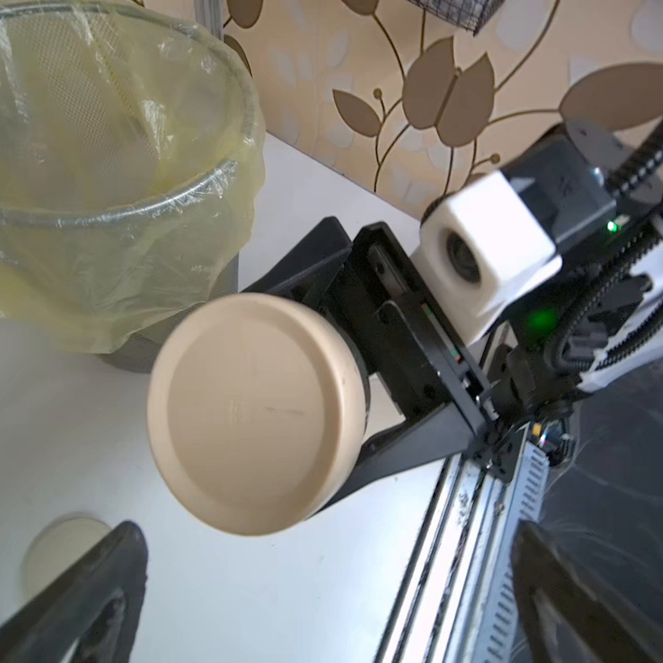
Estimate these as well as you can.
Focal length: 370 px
the beige lid seen at (258, 408) width (real): 79 millimetres
